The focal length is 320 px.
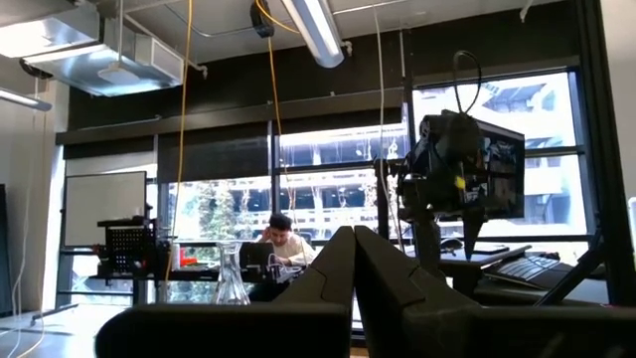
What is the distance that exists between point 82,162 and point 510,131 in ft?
13.997

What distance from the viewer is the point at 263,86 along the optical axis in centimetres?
349.0

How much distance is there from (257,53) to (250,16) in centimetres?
60.0

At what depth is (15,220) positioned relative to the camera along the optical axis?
355.2cm

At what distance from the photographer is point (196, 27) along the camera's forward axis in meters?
3.125

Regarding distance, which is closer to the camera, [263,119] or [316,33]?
[316,33]

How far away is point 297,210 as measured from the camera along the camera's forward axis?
337.5 cm

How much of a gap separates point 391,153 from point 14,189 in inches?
165.30

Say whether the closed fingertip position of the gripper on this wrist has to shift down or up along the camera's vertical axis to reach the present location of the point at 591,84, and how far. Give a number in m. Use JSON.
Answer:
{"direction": "up", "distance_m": 0.212}

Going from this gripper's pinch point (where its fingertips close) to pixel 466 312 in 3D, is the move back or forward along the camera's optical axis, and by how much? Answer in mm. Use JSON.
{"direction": "back", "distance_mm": 71}

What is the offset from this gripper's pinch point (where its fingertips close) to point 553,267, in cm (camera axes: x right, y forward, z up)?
(77.6, 96.8, -26.7)

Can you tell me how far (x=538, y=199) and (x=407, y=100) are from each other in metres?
1.550

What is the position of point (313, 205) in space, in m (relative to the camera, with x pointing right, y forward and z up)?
(-0.076, 3.352, -0.239)

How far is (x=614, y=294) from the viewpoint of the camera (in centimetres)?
61.3

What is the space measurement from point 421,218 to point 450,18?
127.85 inches

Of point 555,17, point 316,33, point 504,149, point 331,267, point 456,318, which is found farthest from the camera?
point 555,17

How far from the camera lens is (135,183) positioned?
136.07 inches

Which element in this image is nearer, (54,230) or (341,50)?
(341,50)

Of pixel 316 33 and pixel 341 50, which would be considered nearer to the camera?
pixel 316 33

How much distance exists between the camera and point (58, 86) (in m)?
3.732

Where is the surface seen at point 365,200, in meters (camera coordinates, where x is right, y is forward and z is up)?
(0.447, 3.252, -0.182)

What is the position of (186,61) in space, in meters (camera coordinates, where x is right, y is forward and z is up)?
(-1.451, 3.448, 1.306)

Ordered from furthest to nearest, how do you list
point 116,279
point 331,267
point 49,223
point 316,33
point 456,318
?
point 49,223, point 316,33, point 116,279, point 331,267, point 456,318

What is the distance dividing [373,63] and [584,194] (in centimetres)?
235.7

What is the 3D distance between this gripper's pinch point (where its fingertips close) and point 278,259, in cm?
238.5

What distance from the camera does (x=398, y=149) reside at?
10.563 feet

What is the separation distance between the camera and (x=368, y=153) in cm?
328.2
